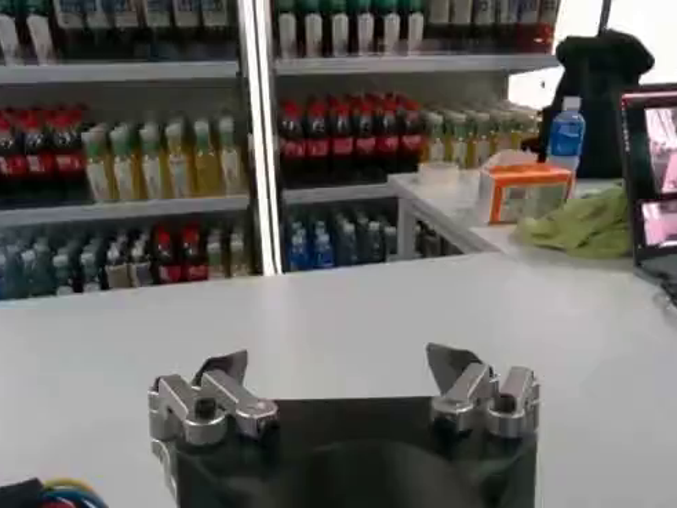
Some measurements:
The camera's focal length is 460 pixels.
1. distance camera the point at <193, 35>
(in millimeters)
1218 mm.
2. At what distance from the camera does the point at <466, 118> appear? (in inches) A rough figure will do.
55 in.
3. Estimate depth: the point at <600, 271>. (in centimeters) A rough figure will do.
63 cm.
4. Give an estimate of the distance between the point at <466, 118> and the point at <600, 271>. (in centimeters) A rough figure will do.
88 cm.
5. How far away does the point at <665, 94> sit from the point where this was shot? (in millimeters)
643 mm.
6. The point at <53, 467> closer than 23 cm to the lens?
Nope.
